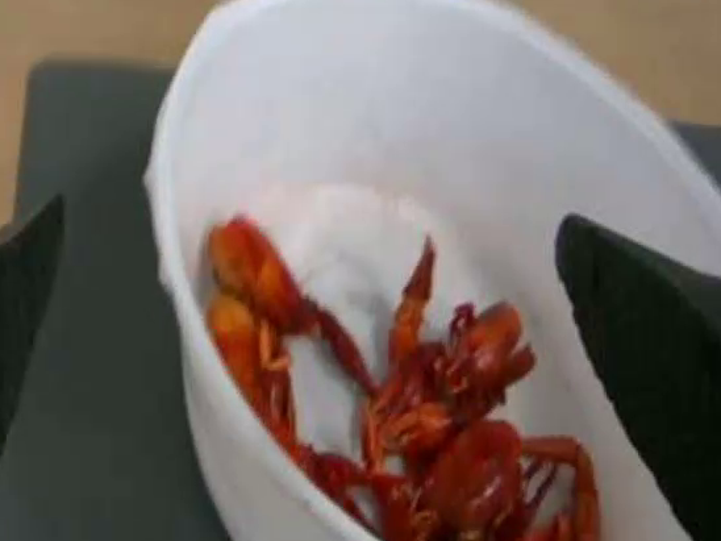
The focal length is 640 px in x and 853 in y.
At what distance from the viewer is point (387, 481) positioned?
257mm

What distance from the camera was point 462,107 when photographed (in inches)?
12.68

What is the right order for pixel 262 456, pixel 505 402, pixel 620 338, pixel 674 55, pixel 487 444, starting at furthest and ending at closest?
pixel 674 55
pixel 505 402
pixel 487 444
pixel 262 456
pixel 620 338

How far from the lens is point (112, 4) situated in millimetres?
406

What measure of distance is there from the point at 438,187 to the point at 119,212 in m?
0.17

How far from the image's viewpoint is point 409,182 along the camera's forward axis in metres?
0.34

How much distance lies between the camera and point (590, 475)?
10.78 inches

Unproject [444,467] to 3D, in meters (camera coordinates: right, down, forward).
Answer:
(0.031, 0.057, 0.256)

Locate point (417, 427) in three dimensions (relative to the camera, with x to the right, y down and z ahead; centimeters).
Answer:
(2.2, 4.8, 27.2)

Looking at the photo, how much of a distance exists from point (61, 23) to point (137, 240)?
15.1cm

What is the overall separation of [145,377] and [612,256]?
21.1cm

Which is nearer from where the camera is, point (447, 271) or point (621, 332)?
point (621, 332)

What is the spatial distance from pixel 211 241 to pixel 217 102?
46 mm

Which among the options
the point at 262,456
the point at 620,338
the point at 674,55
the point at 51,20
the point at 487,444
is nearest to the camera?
the point at 620,338

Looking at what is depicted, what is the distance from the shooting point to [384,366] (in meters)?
0.30

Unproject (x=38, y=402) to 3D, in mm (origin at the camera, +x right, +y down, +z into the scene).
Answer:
(-134, 41, 249)

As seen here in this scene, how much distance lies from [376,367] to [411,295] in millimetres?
30

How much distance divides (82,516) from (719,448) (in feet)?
0.70

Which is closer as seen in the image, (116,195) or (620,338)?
(620,338)

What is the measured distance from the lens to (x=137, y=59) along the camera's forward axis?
0.39m

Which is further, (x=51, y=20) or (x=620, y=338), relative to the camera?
(x=51, y=20)

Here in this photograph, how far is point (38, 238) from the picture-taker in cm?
11.2

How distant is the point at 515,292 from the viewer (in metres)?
0.33
